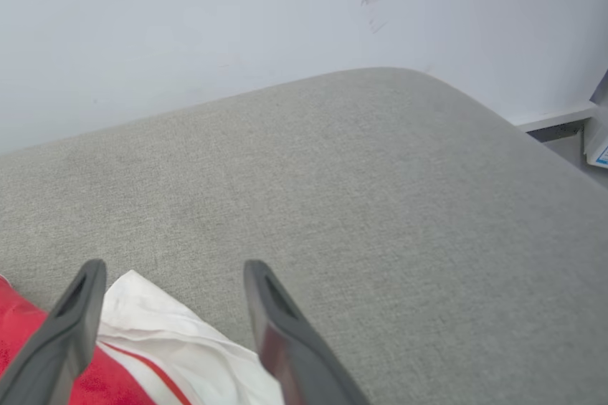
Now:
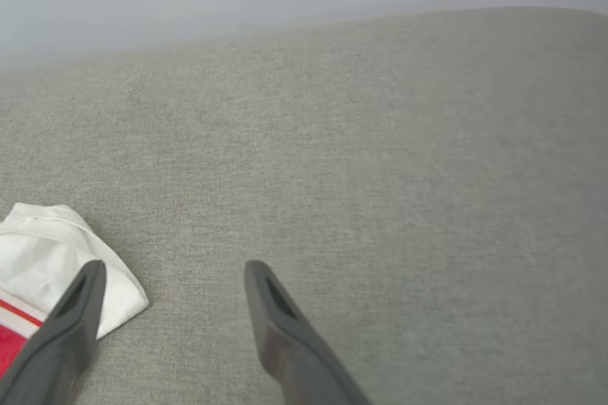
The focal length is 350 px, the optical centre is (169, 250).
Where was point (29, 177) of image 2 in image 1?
out of view
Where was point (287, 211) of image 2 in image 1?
[187, 199]
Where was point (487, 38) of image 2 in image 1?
[310, 88]
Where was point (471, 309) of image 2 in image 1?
[321, 228]
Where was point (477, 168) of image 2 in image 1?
[311, 153]
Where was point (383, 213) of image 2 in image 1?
[253, 188]
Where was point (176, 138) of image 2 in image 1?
[103, 174]
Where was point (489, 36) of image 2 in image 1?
[311, 87]
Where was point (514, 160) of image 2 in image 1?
[335, 145]
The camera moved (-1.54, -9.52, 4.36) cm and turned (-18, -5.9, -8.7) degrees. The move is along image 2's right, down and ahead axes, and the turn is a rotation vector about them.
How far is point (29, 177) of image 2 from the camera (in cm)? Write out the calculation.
Match in image 1: out of view, so can't triangulate
Estimated depth ≈ 25.9 cm
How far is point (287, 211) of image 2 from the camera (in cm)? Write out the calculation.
Match in image 1: (187, 199)
Lens distortion: small
Corrected for the turn = (187, 199) rotated by (18, 5.9, 8.7) degrees = (245, 83)
Parallax in y = 83 - 211 = -128 px
Pixels from centre = 83 - 250 = -167 px
Depth = (focal length * move down - pixels from centre * move ahead) / parallax = (350 * (-9.52) - (-167) * 4.36) / (-128) = (-3332 - (-728.12)) / (-128) = -2603.88 / (-128) = 20.3 cm
